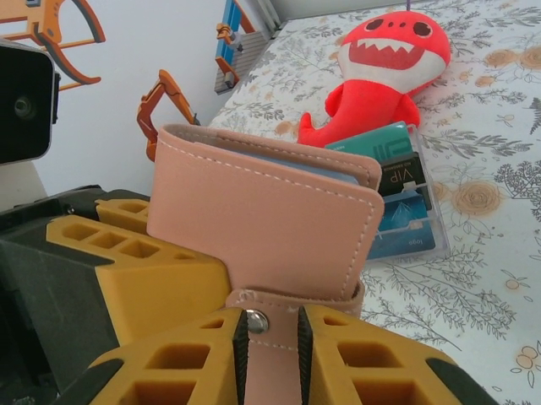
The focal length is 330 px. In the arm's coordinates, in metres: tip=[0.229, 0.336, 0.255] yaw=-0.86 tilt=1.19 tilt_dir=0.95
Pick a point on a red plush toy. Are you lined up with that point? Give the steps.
Red plush toy: at (385, 72)
Spot straight below the gripper: below the image
Gap right in the image ≈ 0.056 m
Gap up in the image ≈ 0.320 m
Image right, in the arm's axes = (cos(yaw), sin(yaw)) = (cos(-0.86), sin(-0.86)) = (0.652, -0.758)
Image up, in the arm's axes = (-sin(yaw), cos(yaw)) = (0.758, 0.652)
Move = gap right × image right + gap up × image up = 0.056 × (0.652, -0.758) + 0.320 × (0.758, 0.652) = (0.279, 0.166) m
Target = tip + move = (0.229, 0.336) + (0.279, 0.166) = (0.508, 0.502) m
Length of the move = √(0.279² + 0.166²) = 0.325 m
Lined up (within 0.02 m)? 0.325 ≥ 0.02, so no
